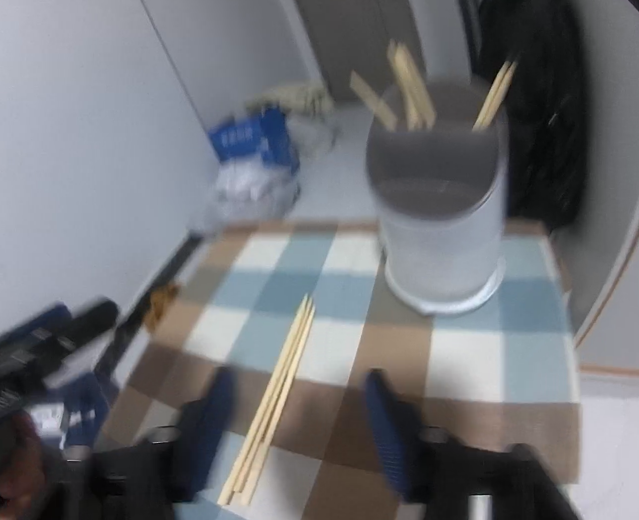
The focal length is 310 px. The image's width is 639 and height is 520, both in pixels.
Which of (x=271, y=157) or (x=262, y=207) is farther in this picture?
(x=271, y=157)

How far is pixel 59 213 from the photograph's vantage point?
27.95 inches

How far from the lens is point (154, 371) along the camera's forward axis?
283 millimetres

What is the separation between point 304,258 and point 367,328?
0.128 metres

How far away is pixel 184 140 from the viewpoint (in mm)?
1166

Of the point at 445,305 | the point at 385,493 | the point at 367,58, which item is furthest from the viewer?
the point at 367,58

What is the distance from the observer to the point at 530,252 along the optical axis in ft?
0.888

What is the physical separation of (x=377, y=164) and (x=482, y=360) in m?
0.174

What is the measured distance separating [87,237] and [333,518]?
1.063 metres

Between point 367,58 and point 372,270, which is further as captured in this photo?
point 367,58

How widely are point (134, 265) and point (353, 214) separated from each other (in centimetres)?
84.5

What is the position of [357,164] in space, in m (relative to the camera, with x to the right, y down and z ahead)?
(0.189, -0.469, 1.448)

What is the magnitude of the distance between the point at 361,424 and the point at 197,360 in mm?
178

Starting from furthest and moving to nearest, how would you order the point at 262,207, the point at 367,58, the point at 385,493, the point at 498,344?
the point at 367,58
the point at 262,207
the point at 498,344
the point at 385,493

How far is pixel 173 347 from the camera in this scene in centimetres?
30.4

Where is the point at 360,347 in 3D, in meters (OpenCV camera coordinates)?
(0.036, 0.073, 0.252)

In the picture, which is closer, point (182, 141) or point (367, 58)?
point (182, 141)

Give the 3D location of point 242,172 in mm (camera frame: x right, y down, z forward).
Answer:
(-326, -384, 1263)

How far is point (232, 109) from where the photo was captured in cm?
145.5

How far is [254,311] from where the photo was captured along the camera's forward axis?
1.035 ft

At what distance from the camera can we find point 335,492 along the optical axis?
0.164 metres

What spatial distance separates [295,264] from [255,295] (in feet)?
0.192

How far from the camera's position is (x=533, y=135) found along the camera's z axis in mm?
331
